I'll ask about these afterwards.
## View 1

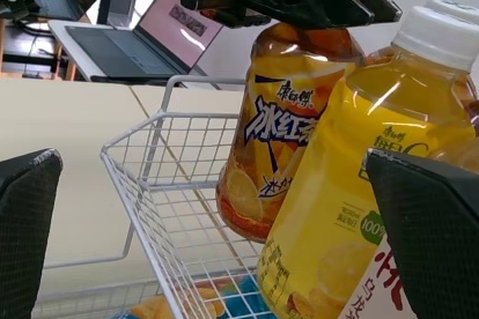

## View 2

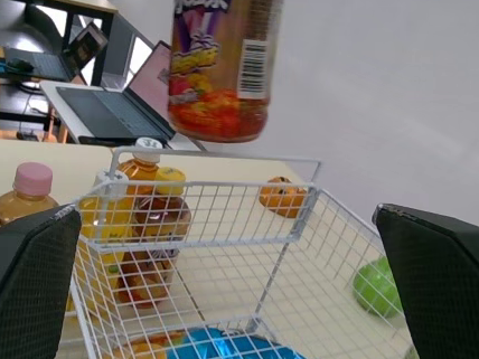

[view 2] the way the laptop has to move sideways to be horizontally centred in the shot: right.
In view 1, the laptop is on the left.
